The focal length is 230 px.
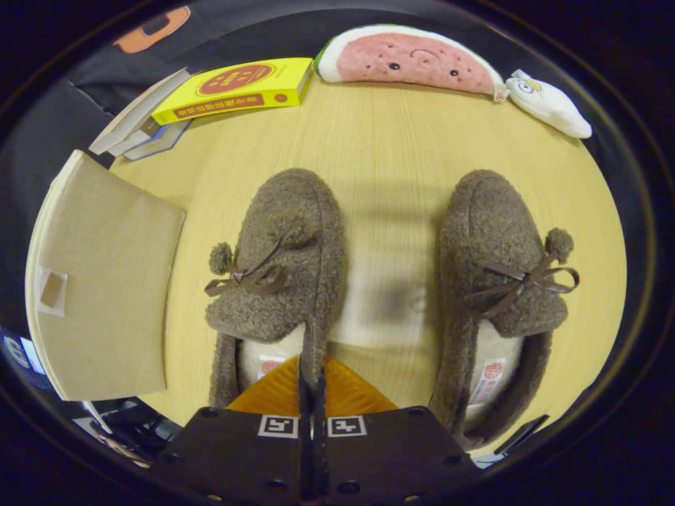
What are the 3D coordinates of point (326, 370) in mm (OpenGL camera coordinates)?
(-5, -78, -115)

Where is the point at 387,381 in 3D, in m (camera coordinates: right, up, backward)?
(0.044, -0.121, -0.156)

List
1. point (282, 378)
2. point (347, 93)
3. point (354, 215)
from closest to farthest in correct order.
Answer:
point (282, 378)
point (354, 215)
point (347, 93)

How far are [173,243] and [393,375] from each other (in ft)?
0.893

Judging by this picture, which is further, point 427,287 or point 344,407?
point 427,287

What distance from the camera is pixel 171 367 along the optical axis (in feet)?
0.568

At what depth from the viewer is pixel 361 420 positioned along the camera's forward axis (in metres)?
0.060

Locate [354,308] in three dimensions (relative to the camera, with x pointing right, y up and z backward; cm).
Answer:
(1.4, -5.0, -17.7)

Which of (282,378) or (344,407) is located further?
(282,378)

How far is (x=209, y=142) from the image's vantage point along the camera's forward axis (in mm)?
260

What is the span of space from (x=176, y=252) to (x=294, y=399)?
0.225m

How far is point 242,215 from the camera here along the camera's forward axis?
8.45 inches

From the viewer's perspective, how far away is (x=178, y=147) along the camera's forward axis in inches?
10.67

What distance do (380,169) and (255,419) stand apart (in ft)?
0.782

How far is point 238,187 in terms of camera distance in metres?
0.226

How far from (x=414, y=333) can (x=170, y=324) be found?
0.248m

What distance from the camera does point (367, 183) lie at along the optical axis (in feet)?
0.684

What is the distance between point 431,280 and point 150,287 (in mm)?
275

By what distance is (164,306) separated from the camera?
19.2 centimetres

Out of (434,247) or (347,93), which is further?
(347,93)

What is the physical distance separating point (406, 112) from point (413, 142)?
70mm

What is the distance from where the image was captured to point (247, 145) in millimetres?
246

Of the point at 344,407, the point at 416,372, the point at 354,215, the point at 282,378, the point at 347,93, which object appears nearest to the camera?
the point at 344,407
